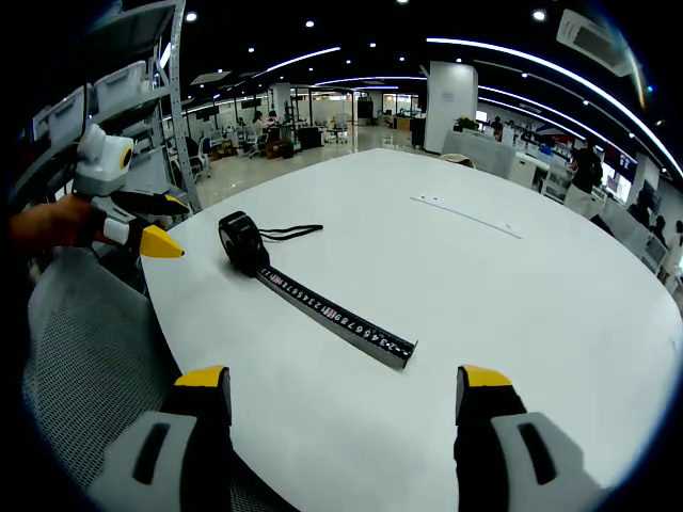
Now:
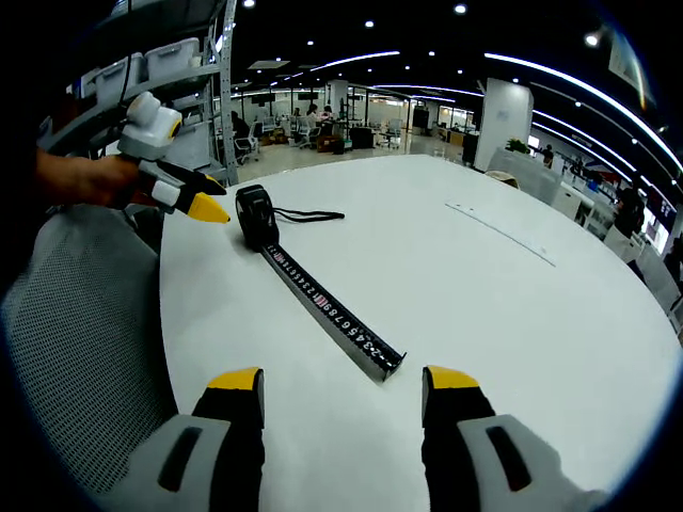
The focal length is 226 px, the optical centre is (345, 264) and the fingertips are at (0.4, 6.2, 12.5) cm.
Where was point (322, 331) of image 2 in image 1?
[339, 339]
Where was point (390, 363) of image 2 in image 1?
[406, 352]
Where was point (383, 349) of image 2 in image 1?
[397, 342]
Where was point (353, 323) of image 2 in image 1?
[365, 326]
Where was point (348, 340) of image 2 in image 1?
[365, 342]
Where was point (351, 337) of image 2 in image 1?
[367, 339]
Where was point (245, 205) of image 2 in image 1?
[233, 234]
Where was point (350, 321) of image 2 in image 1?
[362, 325]
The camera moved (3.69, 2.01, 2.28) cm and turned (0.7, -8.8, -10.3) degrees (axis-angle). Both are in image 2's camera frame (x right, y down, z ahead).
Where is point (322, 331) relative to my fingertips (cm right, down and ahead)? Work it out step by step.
In image 1: (339, 339)
Lens distortion: small
Corrected for the turn = (339, 339) rotated by (-0.7, 8.8, 10.3) degrees = (360, 343)
Shift in x = 360 - 322 = 38 px
Pixels from centre = 360 - 345 = 15 px
Depth = (focal length * move right - pixels from centre * move ahead) / shift = (226 * 3.69 - 15 * 2.28) / 38 = (833.94 - 34.2) / 38 = 799.74 / 38 = 21.0 cm
Right of the camera ≈ -2.2 cm
Down from the camera ≈ 6.4 cm
Offset = (right, down, depth) - fingertips = (-2.2, 6.4, 21.0) - (0.4, 6.2, 12.5) = (-2.6, 0.2, 8.5) cm
Would closing now pinch that exact spot? no
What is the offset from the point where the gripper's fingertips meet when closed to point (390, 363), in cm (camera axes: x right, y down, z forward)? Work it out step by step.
In image 1: (406, 352)
Lens distortion: small
Corrected for the turn = (406, 352) rotated by (-0.7, 8.8, 10.3) degrees = (427, 373)
Shift in x = 427 - 390 = 37 px
Pixels from centre = 427 - 345 = 82 px
Depth = (focal length * move right - pixels from centre * move ahead) / shift = (226 * 3.69 - 82 * 2.28) / 37 = (833.94 - 186.96) / 37 = 646.98 / 37 = 17.5 cm
Right of the camera ≈ 3.8 cm
Down from the camera ≈ 8.4 cm
Offset = (right, down, depth) - fingertips = (3.8, 8.4, 17.5) - (0.4, 6.2, 12.5) = (3.4, 2.2, 5.0) cm
Would closing now pinch that exact spot? no
